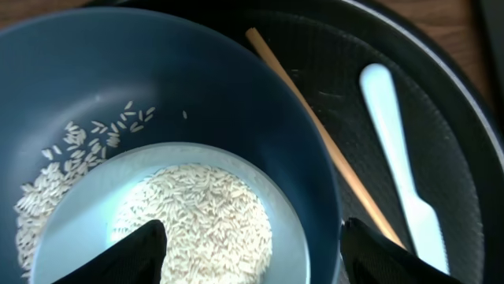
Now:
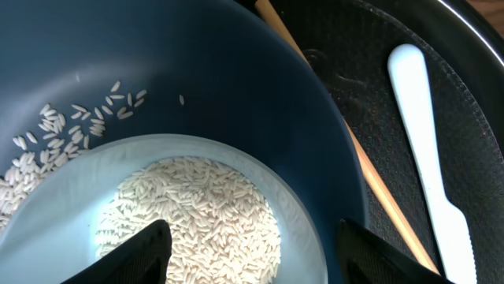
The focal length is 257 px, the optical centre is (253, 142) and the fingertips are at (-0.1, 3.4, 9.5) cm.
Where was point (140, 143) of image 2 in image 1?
[149, 152]
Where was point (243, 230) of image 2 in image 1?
[240, 225]
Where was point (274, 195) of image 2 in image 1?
[265, 194]
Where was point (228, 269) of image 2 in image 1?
[227, 260]
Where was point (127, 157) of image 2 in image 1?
[139, 164]
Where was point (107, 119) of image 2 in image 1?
[121, 132]
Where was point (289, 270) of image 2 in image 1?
[280, 261]
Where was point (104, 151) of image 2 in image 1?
[119, 159]
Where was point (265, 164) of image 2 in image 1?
[257, 166]
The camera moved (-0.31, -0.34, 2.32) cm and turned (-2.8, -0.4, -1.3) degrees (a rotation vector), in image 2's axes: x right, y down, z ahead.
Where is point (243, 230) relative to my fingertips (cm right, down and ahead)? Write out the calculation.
Same point in image 1: (240, 225)
Lens distortion: small
Corrected for the turn = (240, 225) rotated by (2.8, 0.4, 1.3) degrees = (240, 211)
Disparity in y = 211 − 230 = -19 px
Pixels from centre = 211 − 142 = 69 px
Depth = (focal length × move down − pixels from centre × move ahead) / disparity = (257 × (-0.34) − 69 × 2.32) / (-19) = (-87.38 − 160.08) / (-19) = -247.46 / (-19) = 13.0 cm
Right of the camera = (x − centre x) × depth / focal length = (243 − 253) × 13.0 / 257 = -0.5 cm
Down from the camera = (y − centre y) × depth / focal length = (230 − 142) × 13.0 / 257 = 4.5 cm
From the fingertips = (right, down, depth) − fingertips = (-0.5, 4.5, 13.0) − (-0.1, 3.4, 9.5) = (-0.4, 1.1, 3.5) cm
Would the fingertips close on that exact spot? no
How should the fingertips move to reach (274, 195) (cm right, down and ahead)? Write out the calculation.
Same point in image 1: (265, 194)
Lens distortion: small
Corrected for the turn = (265, 194) rotated by (2.8, 0.4, 1.3) degrees = (266, 181)
Disparity in y = 181 − 195 = -14 px
Pixels from centre = 181 − 142 = 39 px
Depth = (focal length × move down − pixels from centre × move ahead) / disparity = (257 × (-0.34) − 39 × 2.32) / (-14) = (-87.38 − 90.48) / (-14) = -177.86 / (-14) = 12.7 cm
Right of the camera = (x − centre x) × depth / focal length = (274 − 253) × 12.7 / 257 = 1.0 cm
Down from the camera = (y − centre y) × depth / focal length = (195 − 142) × 12.7 / 257 = 2.6 cm
From the fingertips = (right, down, depth) − fingertips = (1.0, 2.6, 12.7) − (-0.1, 3.4, 9.5) = (1.1, -0.8, 3.2) cm
Would the fingertips close on that exact spot? no
